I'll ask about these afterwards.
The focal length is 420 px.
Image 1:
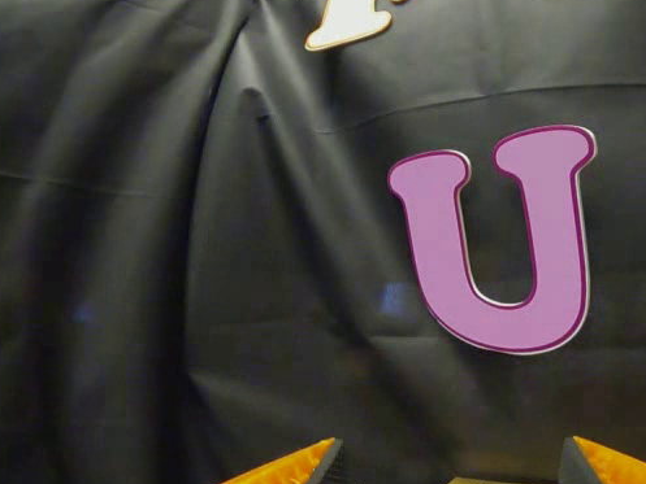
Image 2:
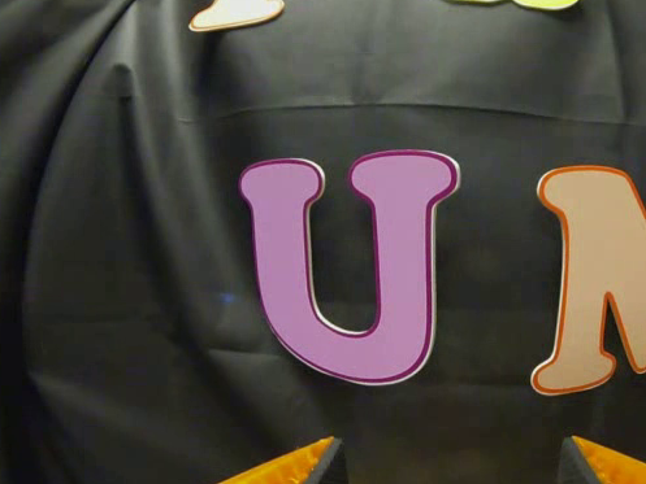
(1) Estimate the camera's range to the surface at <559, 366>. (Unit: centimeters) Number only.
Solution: 39.7
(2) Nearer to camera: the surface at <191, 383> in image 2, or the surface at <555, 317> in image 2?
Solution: surface at <555, 317> in image 2
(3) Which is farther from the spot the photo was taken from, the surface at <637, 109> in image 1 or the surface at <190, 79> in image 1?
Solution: surface at <190, 79> in image 1
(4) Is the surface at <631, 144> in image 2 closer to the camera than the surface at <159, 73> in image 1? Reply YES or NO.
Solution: YES
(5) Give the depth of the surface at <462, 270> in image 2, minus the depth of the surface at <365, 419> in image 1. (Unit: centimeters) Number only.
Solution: -18.6
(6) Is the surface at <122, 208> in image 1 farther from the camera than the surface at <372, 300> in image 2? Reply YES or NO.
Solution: YES
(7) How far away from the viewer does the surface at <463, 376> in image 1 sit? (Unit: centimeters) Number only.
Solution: 54.7
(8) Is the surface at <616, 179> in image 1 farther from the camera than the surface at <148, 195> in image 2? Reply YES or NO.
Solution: NO
